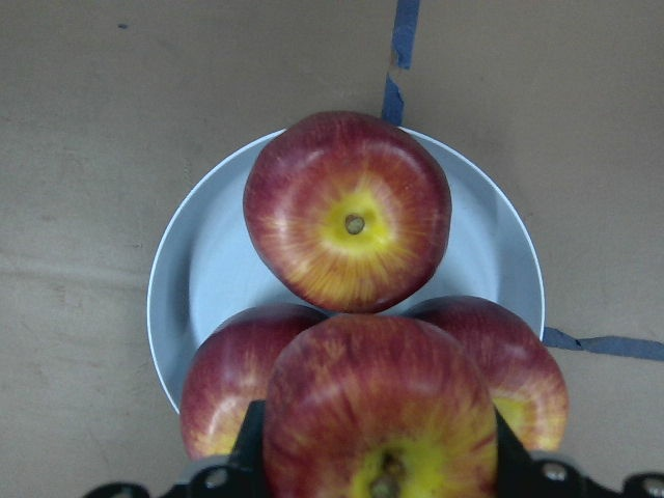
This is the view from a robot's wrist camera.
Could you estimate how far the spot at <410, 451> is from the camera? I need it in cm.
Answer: Around 11.2 cm.
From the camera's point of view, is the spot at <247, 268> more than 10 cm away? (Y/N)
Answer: Y
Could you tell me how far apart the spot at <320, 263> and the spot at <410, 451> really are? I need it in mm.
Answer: 70 mm or so.
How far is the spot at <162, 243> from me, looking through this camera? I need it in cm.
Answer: The spot at <162, 243> sits about 21.6 cm away.
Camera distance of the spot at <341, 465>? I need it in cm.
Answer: Approximately 11.1 cm.
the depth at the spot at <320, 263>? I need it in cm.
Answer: Close to 16.2 cm.
